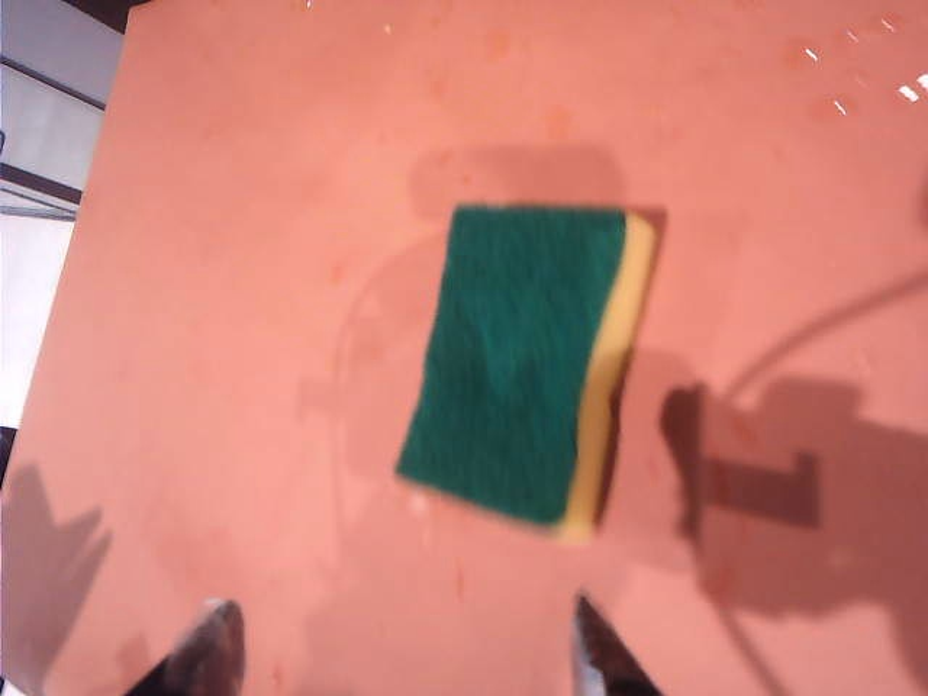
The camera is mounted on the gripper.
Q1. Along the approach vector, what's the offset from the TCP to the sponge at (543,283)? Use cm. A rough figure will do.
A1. 14 cm.

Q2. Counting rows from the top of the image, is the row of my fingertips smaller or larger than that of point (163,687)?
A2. Smaller.

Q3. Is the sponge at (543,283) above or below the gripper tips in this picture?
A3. Above.

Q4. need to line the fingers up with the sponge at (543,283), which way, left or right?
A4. Right.

